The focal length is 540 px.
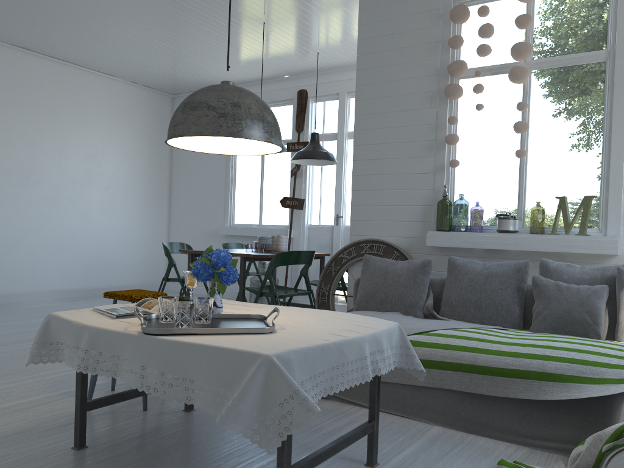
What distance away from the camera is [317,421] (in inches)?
132

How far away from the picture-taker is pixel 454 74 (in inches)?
185

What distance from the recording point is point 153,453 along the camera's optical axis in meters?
2.77

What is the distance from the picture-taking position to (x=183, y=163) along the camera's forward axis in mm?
10006

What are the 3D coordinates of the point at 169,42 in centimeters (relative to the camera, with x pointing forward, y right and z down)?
(732, -193, -272)

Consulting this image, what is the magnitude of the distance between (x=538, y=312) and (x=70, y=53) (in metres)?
7.40

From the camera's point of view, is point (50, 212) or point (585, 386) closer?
point (585, 386)

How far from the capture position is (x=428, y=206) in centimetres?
493

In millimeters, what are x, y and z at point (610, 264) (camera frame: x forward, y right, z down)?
(4124, 2281, 155)

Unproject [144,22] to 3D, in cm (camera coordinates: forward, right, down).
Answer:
(664, -206, -271)

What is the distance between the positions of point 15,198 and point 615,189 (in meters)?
7.55

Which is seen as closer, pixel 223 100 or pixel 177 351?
pixel 177 351

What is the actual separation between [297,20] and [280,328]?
16.1ft

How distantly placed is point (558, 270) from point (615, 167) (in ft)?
3.14

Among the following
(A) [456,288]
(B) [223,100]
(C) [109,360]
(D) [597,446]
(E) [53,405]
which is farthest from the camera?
(A) [456,288]

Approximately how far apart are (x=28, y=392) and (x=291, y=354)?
256cm

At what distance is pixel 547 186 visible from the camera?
4.44 m

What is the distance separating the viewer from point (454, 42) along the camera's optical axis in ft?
15.2

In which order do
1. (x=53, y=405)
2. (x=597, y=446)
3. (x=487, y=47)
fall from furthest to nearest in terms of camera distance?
(x=487, y=47)
(x=53, y=405)
(x=597, y=446)

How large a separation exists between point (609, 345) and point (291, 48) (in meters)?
5.63

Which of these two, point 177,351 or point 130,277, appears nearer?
point 177,351

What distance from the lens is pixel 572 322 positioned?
3.58 metres

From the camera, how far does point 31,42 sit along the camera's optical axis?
7517mm
